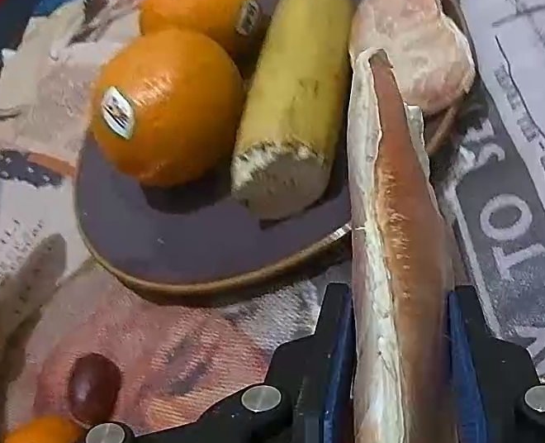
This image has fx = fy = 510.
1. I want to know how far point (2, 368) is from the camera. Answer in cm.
I'd say 21.1 centimeters.
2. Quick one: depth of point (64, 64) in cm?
34.0 centimeters.
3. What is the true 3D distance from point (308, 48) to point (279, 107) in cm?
It comes to 3.1 centimeters.
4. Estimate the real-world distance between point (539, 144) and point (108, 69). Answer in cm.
My estimate is 17.0 centimeters.
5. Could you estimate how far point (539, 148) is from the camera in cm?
14.9 centimeters from the camera.
